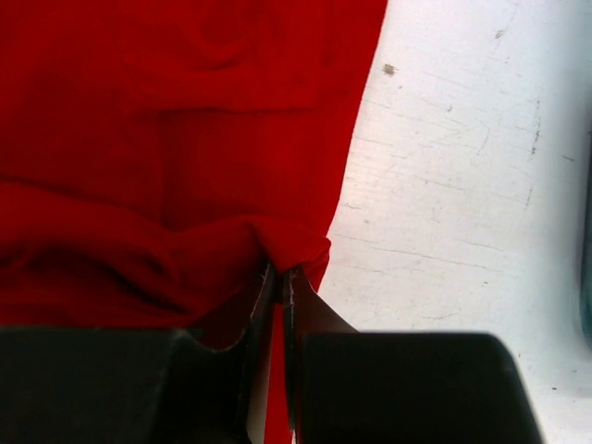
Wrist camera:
Input: How far ahead along the tool axis is the red cloth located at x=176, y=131 from the TCP, in cm? A rough figure will do. Tell me briefly.
Output: Looks like 5 cm.
Input: Is the gripper pointing at the red cloth tightly enough, meaning within 2 cm?
Output: No.
